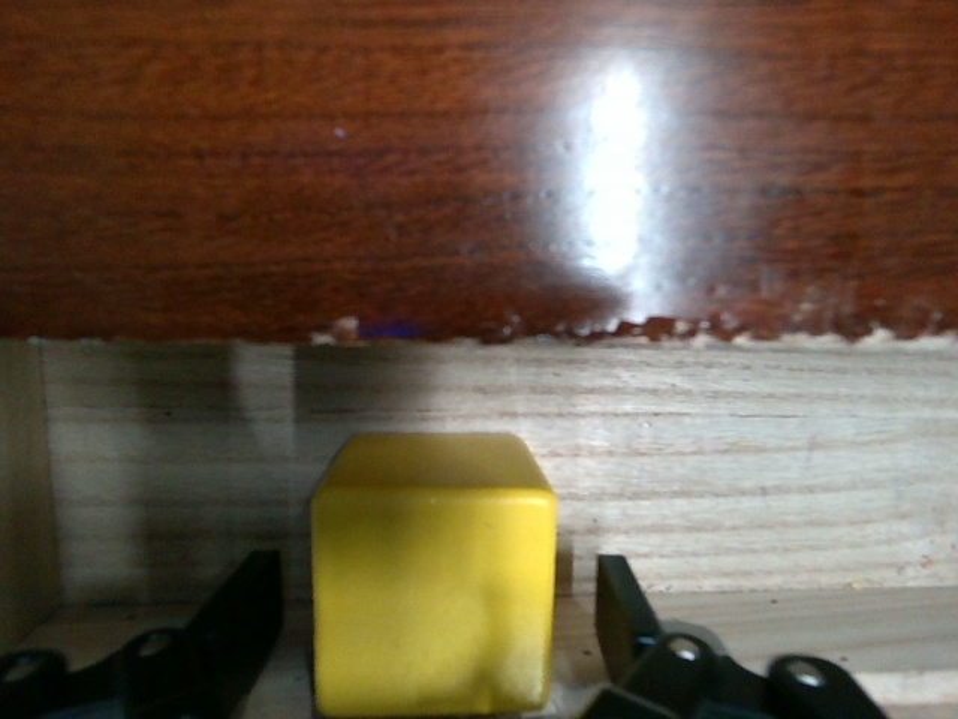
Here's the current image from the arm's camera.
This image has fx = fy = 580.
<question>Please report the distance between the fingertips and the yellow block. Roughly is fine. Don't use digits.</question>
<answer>Five centimetres</answer>
